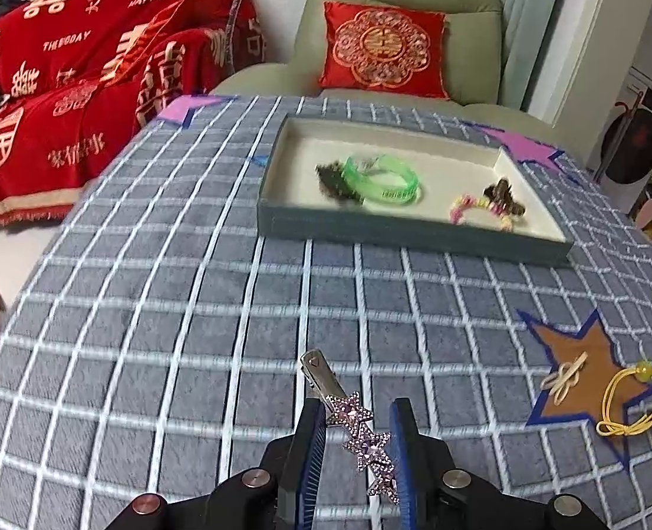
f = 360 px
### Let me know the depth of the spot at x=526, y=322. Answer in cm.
26 centimetres

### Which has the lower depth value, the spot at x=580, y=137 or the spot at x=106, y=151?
the spot at x=106, y=151

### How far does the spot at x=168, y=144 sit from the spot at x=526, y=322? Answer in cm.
45 centimetres

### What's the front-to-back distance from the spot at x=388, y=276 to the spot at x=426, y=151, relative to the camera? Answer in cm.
18 centimetres

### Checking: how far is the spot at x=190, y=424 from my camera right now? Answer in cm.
18 centimetres

